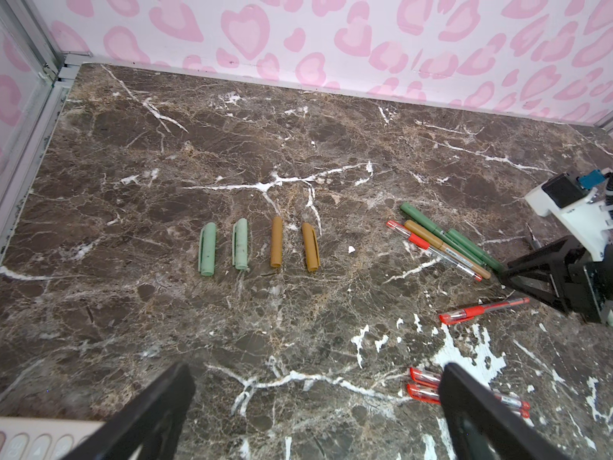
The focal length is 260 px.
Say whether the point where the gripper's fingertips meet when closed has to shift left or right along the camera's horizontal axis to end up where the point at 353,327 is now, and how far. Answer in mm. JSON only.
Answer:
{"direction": "right", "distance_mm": 51}

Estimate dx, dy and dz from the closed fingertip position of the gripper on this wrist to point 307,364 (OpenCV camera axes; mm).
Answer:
(-1, 83, 177)

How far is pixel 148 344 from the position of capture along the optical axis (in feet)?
0.83

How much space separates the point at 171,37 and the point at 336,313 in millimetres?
457

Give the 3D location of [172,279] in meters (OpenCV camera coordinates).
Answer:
(-0.144, 0.050, 0.283)

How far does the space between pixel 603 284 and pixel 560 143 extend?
1.472 feet

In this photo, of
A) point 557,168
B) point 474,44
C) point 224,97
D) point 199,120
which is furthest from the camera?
point 557,168

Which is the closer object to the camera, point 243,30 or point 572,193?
point 572,193

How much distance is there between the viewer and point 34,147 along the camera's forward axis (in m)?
0.32

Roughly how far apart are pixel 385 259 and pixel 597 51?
60.7 cm

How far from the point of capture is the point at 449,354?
305 millimetres

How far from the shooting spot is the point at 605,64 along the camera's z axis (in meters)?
0.51

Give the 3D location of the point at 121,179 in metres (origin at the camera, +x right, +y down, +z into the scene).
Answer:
(-0.224, -0.057, 0.320)

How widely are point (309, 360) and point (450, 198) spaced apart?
327 millimetres

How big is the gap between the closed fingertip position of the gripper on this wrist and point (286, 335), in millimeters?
195

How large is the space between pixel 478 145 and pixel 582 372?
0.37 m

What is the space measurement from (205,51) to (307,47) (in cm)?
16.8

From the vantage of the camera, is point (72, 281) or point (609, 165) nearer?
point (72, 281)

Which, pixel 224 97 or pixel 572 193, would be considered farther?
pixel 224 97

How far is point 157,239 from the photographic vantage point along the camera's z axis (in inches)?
11.73

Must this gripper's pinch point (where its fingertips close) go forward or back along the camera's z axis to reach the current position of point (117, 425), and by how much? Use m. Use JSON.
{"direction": "back", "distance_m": 0.029}

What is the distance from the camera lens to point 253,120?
40.3cm

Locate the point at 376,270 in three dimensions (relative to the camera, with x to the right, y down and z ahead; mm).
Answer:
(91, 50, 334)

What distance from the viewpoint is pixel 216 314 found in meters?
0.28

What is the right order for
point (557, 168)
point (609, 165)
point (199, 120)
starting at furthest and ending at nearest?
point (609, 165) > point (557, 168) > point (199, 120)

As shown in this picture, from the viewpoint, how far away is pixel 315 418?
0.25m

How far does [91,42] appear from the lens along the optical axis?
402 millimetres
